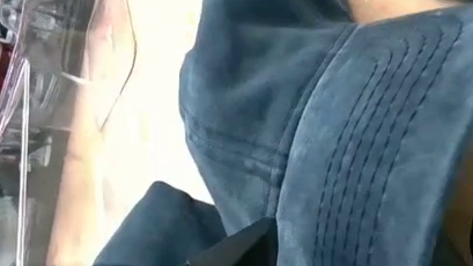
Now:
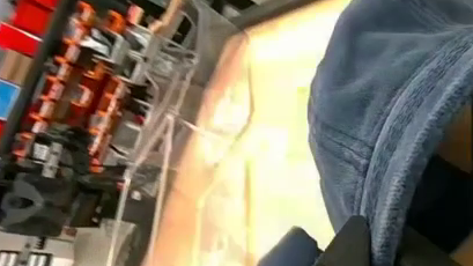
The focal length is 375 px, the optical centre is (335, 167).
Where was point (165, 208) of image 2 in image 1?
[64, 177]
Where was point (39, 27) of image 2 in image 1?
out of view
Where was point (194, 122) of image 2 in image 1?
[78, 73]
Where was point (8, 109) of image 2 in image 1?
out of view
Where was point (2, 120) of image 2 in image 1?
out of view
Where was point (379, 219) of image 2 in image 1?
moved
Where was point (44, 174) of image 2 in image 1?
out of view
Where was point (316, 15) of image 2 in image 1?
out of view
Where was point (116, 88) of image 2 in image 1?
out of view
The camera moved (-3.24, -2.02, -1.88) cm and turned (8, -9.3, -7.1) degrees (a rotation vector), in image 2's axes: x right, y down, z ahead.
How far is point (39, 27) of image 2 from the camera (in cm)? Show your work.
Match in image 1: out of view, so can't triangulate
Depth by eye ≈ 182.3 cm
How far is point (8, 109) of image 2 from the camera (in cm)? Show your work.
Match in image 1: out of view, so can't triangulate
Depth by eye ≈ 179.2 cm
